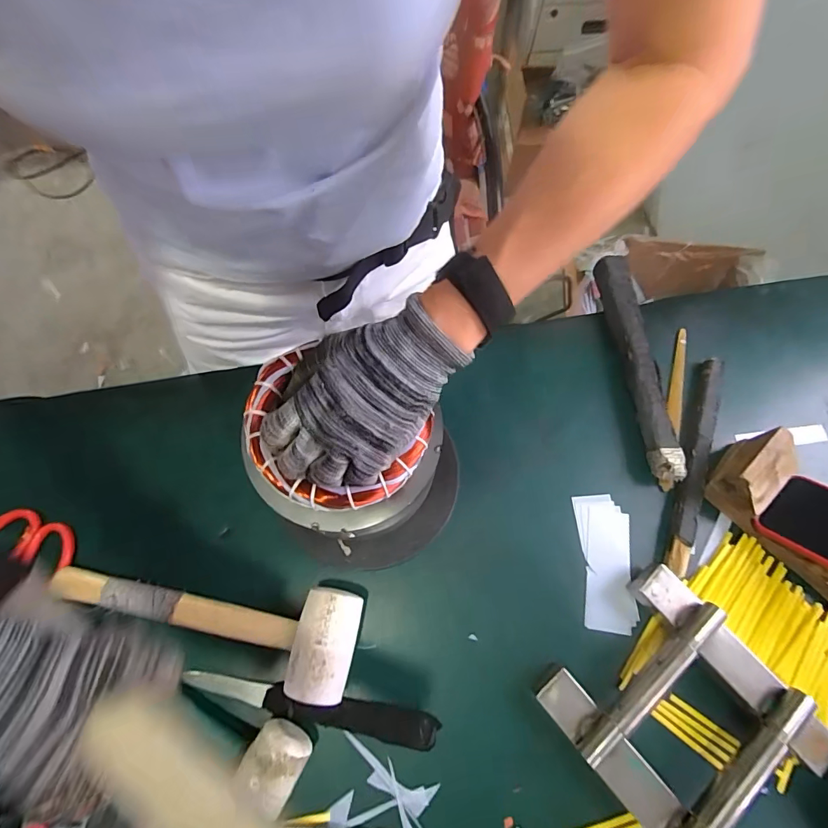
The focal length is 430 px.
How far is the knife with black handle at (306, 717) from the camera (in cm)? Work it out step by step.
Edge pixels: (183, 692), (441, 728)
Actual size across the view ≈ 23.9 cm
Size in the image = √((441 − 183)² + (728 − 692)²) = 260 px
Distance from the camera = focal length × actual size ÷ size in the image = 430 × 23.9 ÷ 260 = 39.5 cm
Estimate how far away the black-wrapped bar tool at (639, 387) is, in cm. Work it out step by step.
Edge pixels: (605, 256), (674, 487)
Actual size across the view ≈ 29.0 cm
Size in the image = √((674 − 605)² + (487 − 256)²) = 241 px
Distance from the camera = focal length × actual size ÷ size in the image = 430 × 29.0 ÷ 241 = 51.7 cm
